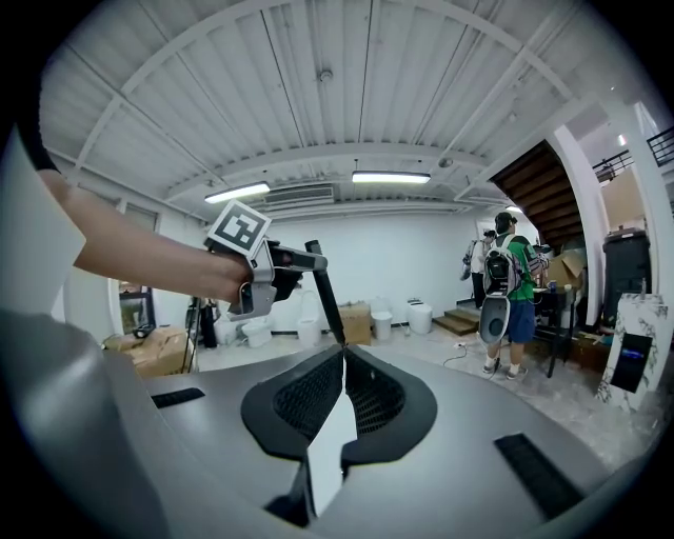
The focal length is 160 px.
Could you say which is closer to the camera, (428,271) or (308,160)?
(308,160)

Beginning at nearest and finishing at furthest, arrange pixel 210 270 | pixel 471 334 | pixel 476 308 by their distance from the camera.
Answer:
1. pixel 210 270
2. pixel 471 334
3. pixel 476 308

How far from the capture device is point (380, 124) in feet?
4.856

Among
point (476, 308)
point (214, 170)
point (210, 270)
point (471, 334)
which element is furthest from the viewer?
point (476, 308)

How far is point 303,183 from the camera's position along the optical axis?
93.44 inches

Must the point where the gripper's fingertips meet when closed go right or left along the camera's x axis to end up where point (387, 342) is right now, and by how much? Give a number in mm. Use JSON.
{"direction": "right", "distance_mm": 713}

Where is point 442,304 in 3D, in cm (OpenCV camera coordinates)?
(223.8, 83.3, 330.9)

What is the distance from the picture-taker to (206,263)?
0.163 m

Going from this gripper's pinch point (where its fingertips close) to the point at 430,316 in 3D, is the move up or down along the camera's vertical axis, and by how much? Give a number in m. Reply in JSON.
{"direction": "down", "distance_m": 0.833}

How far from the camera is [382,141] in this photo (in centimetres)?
175.7

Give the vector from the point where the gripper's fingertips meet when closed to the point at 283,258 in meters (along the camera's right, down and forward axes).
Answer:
(-0.087, -0.069, 0.126)

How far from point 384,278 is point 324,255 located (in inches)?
54.08

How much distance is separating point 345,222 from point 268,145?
212.3 centimetres

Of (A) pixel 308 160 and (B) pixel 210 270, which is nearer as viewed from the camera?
(B) pixel 210 270

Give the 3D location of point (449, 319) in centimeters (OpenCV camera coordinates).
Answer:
(218.0, 107.3, 294.2)

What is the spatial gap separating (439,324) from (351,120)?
12.296ft

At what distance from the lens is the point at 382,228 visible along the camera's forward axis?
3.412 metres

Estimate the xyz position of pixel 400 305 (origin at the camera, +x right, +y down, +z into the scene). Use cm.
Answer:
(118.9, 80.5, 330.7)

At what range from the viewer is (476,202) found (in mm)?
2815

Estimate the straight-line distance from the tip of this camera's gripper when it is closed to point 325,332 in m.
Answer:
3.439

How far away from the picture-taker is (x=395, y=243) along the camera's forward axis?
11.139 ft

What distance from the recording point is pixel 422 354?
1.988 meters

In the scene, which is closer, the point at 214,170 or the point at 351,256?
the point at 214,170

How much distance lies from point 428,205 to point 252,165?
327.7 cm

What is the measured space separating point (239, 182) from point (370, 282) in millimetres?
3134

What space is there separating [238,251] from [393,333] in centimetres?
322.9

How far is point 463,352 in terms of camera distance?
177.5 centimetres
